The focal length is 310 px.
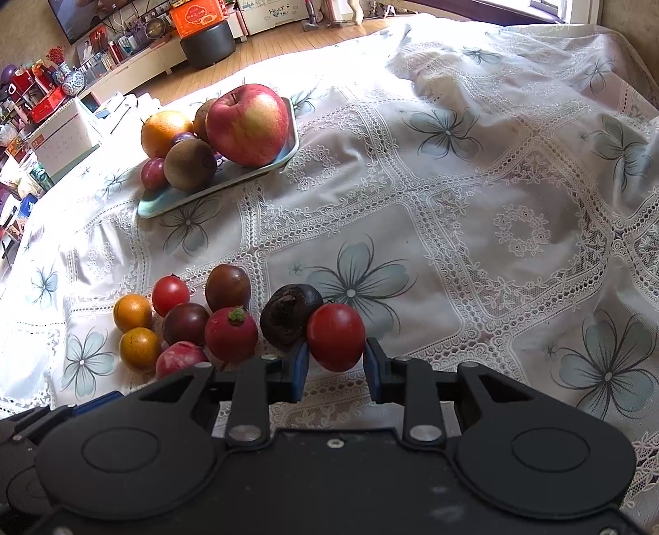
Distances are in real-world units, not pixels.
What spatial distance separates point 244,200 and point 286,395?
21.1 centimetres

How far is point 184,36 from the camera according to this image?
60.81 inches

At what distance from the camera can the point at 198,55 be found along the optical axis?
165.4 centimetres

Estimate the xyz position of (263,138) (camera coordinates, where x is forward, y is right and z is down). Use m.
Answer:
(0.236, -0.062, -0.111)

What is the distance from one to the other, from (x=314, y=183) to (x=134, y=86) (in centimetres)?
284.2

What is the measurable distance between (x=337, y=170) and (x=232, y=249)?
0.373ft

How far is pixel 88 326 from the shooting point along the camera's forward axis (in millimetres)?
234

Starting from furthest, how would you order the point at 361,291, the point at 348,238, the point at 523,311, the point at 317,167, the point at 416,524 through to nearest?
the point at 317,167 > the point at 348,238 > the point at 361,291 > the point at 523,311 > the point at 416,524

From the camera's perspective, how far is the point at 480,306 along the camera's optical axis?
173mm

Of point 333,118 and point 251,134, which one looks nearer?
point 251,134

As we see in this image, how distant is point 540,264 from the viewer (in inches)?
6.88

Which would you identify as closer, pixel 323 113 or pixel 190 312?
pixel 190 312

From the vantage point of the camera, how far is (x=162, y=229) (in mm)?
275

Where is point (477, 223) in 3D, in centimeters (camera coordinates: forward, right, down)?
(20.5, 10.1, -3.4)

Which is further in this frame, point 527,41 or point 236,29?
point 236,29

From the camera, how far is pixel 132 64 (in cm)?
171.5

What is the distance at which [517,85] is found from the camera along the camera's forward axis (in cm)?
24.3

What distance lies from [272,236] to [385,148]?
0.128 meters

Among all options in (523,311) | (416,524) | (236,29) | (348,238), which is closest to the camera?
(416,524)

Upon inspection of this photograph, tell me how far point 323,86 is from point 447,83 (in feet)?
0.475

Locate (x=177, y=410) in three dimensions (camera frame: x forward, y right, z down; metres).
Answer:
(0.060, -0.038, 0.033)

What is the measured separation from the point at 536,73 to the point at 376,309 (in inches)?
13.19

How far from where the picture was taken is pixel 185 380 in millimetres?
79
